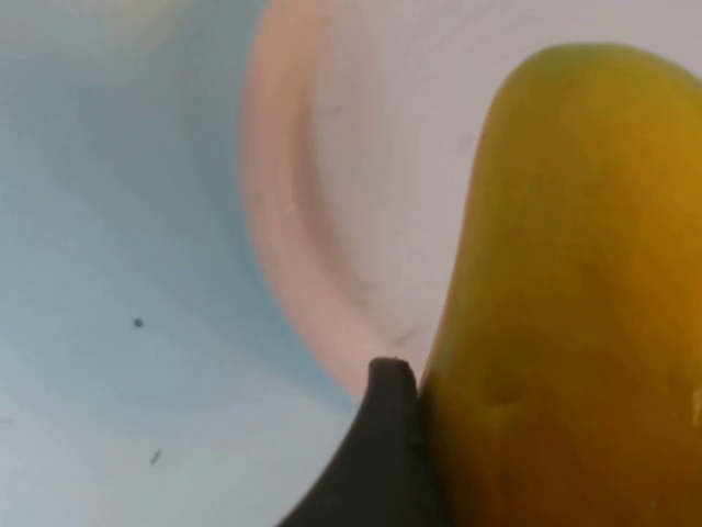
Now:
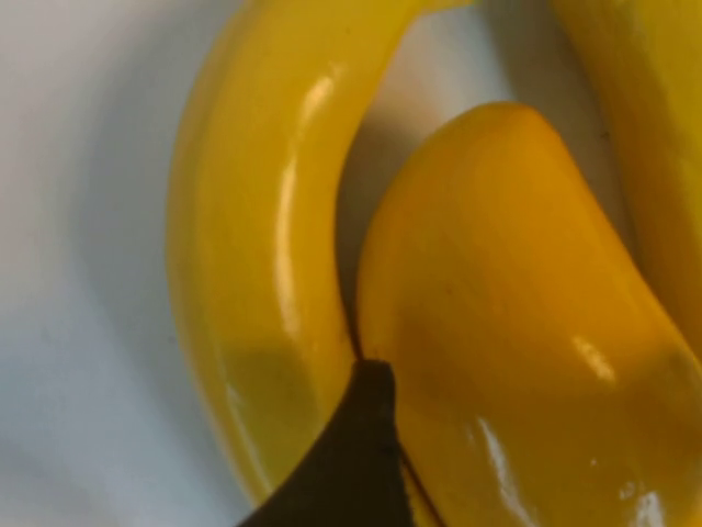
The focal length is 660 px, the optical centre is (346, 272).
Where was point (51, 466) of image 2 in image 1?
out of view
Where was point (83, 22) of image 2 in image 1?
out of view
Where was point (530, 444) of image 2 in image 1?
out of view
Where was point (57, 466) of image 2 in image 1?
out of view
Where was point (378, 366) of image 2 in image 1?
on the gripper
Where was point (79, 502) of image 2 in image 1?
out of view
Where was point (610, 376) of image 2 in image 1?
out of view
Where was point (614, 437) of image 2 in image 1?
out of view
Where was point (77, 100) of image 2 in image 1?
out of view
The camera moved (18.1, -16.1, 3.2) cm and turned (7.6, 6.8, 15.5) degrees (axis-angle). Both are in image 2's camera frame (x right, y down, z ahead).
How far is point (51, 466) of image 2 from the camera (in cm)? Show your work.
In image 1: out of view, so can't triangulate
Estimated depth: about 17.0 cm
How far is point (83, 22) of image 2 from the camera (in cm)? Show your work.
In image 1: out of view, so can't triangulate
Estimated depth: about 15.8 cm
